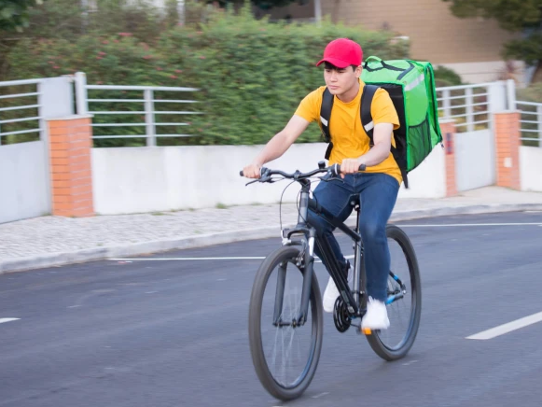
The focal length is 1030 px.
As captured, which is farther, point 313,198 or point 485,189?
point 485,189

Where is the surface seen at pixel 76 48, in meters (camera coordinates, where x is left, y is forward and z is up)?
(2.93, 15.50, 2.35)

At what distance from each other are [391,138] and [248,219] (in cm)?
928

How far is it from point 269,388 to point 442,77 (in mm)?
29342

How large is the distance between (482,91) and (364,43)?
30.6 ft

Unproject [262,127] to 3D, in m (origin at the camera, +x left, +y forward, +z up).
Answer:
(0.14, 17.28, 1.28)

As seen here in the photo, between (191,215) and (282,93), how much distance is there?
3362mm

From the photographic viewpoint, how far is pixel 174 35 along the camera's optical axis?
16.4m

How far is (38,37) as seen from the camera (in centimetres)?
1672

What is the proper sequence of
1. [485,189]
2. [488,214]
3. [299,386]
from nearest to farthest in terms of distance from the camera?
[299,386] < [488,214] < [485,189]

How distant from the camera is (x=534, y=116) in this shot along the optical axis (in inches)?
998

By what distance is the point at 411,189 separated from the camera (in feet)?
65.4

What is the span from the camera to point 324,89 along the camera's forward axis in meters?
5.81

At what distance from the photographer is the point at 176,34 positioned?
53.8 feet

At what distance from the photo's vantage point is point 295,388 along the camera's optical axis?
210 inches

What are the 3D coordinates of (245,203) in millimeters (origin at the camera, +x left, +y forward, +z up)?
(419, 17053, -8)

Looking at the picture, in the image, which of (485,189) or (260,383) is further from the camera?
(485,189)

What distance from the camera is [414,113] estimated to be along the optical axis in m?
5.95

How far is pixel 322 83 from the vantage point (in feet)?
61.6

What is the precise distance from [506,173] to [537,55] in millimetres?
14622

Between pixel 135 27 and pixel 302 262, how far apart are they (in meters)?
13.2

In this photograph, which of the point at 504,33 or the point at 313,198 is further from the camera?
the point at 504,33

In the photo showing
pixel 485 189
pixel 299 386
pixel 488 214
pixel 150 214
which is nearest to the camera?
pixel 299 386
